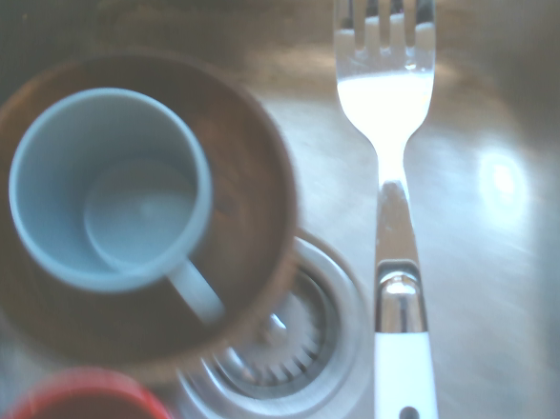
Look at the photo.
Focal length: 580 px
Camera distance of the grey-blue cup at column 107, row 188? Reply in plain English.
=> The grey-blue cup at column 107, row 188 sits about 32.4 centimetres away.
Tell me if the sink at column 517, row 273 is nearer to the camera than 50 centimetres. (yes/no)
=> yes
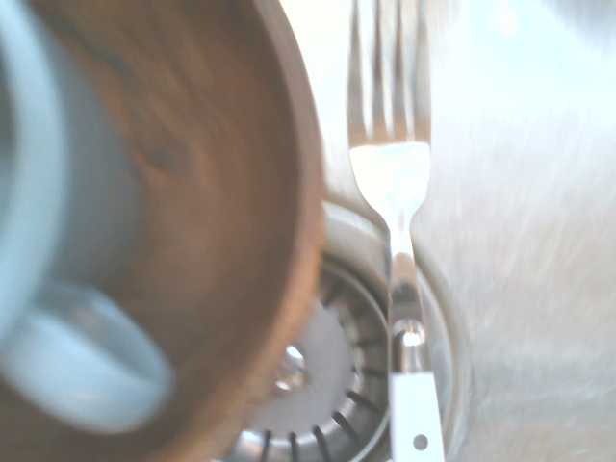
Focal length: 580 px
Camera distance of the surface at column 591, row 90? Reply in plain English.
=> The surface at column 591, row 90 sits about 18.6 centimetres away.
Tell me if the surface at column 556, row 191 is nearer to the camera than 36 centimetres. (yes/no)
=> yes
